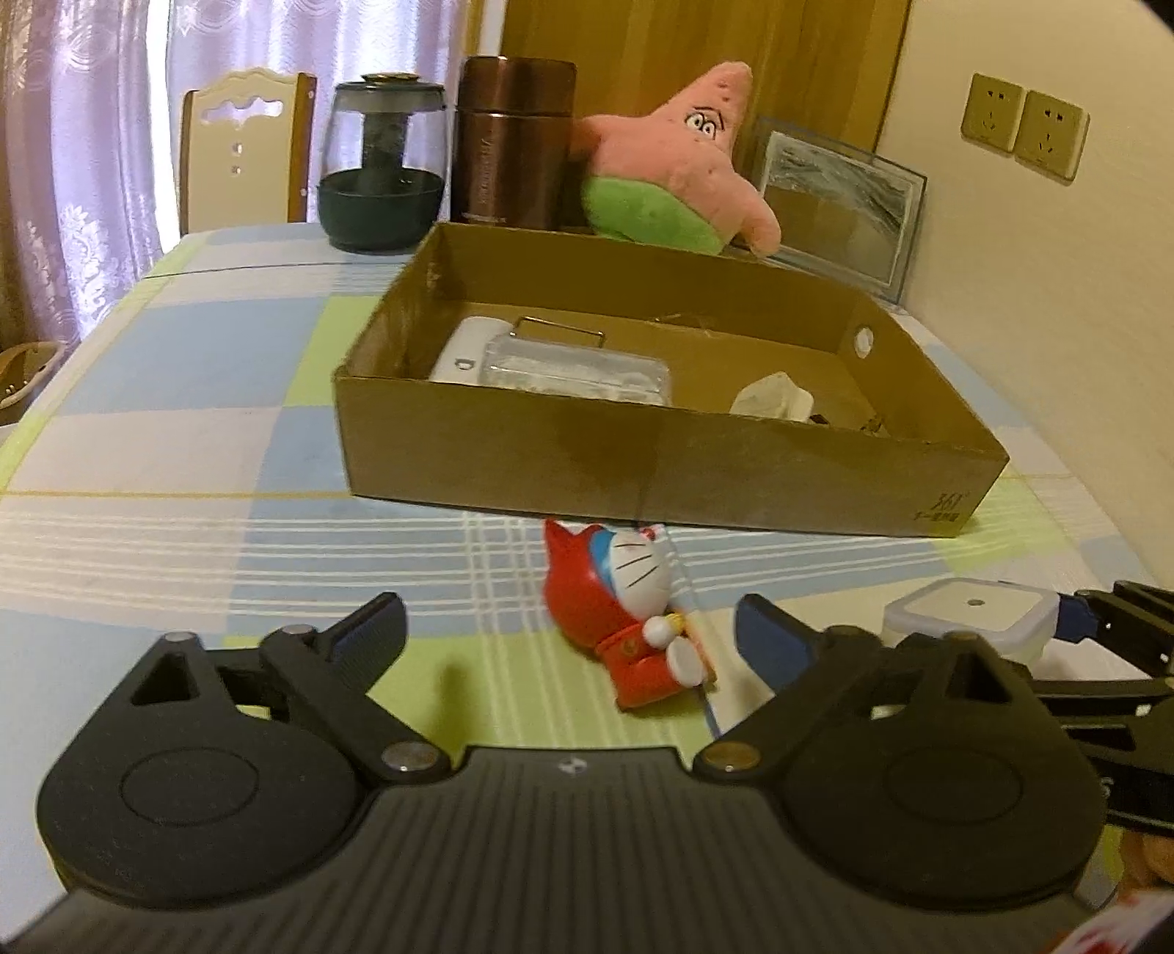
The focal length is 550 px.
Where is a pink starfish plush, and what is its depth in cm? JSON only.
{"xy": [654, 164], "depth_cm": 44.1}
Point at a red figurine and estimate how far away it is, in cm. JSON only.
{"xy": [609, 581], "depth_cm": 17.1}
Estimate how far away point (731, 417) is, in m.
0.206
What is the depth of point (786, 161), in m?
0.526
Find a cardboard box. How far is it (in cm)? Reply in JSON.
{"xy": [727, 323], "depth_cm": 40.4}
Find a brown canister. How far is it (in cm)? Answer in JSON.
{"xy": [515, 104], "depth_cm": 39.5}
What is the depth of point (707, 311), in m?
0.398
